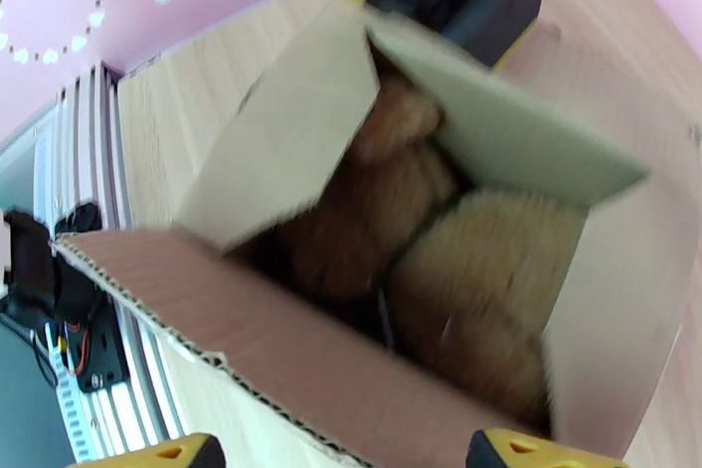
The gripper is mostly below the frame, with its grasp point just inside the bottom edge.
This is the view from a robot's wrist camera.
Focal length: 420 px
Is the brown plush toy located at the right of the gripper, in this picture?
Yes.
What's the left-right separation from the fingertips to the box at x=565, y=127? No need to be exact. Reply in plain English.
Roughly 10 cm right for the box.
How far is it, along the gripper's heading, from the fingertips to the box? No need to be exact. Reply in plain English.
11 cm more.
